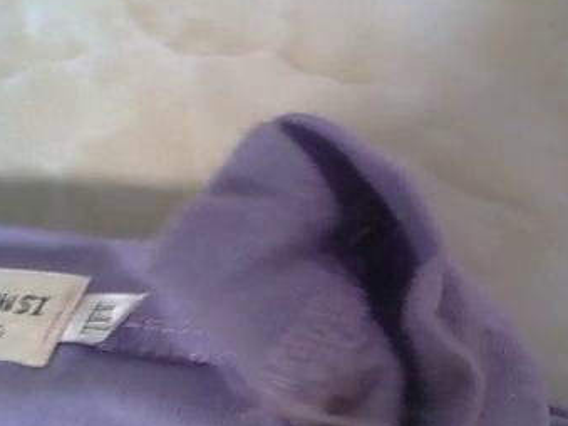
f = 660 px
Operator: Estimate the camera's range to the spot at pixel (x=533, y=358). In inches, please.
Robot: Depth: 4.6 in.
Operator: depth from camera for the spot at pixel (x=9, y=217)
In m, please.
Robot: It's roughly 0.149 m from the lens.
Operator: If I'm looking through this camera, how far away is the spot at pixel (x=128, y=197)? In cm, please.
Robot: That's 14.2 cm.
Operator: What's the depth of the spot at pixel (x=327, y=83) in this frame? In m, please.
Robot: I'd say 0.132 m.
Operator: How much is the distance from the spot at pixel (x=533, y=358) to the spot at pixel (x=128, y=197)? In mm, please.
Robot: The distance is about 88 mm.
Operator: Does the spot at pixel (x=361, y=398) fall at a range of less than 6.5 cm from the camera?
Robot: no
